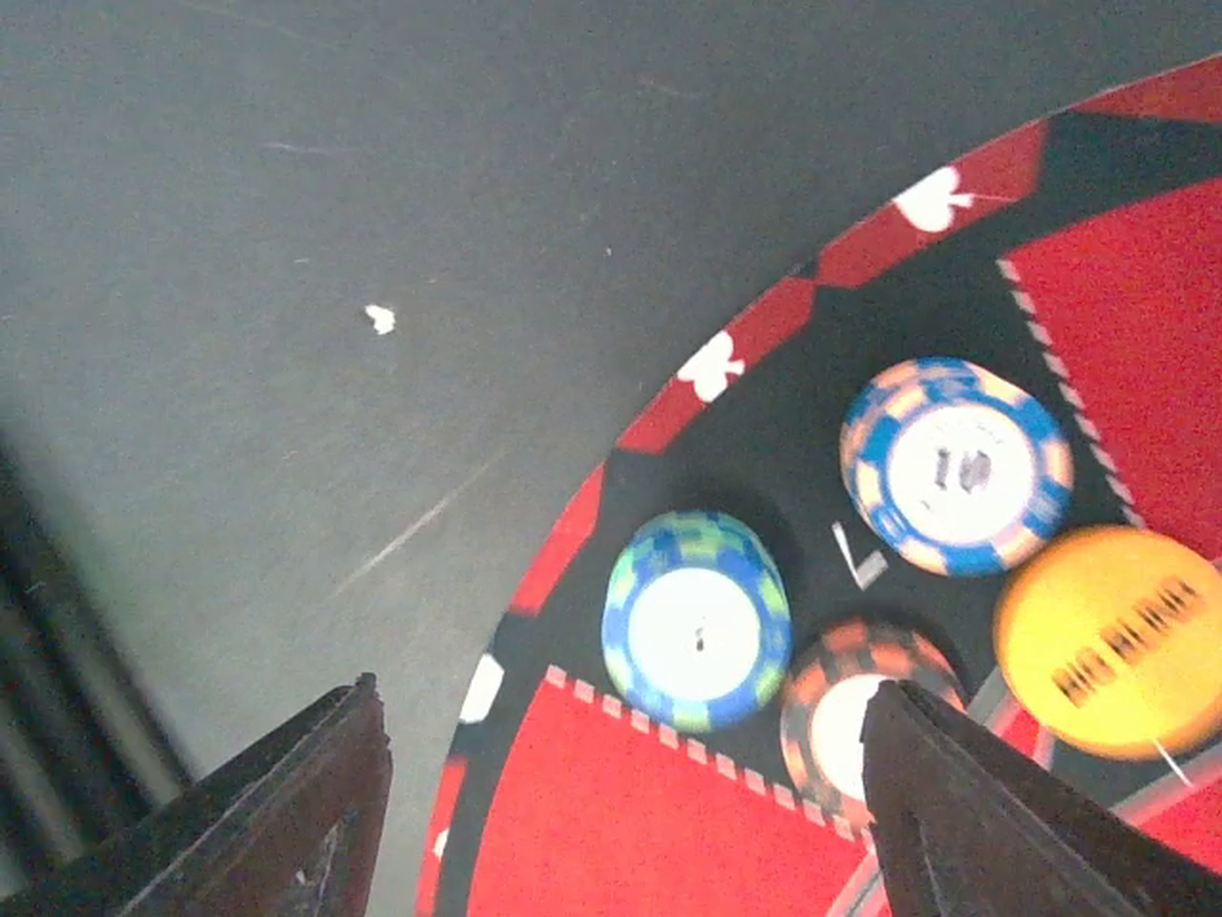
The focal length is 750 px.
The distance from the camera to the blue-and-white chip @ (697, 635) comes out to one hundred fifty-five millimetres.
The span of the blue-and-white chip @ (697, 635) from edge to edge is thirty-nine millimetres.
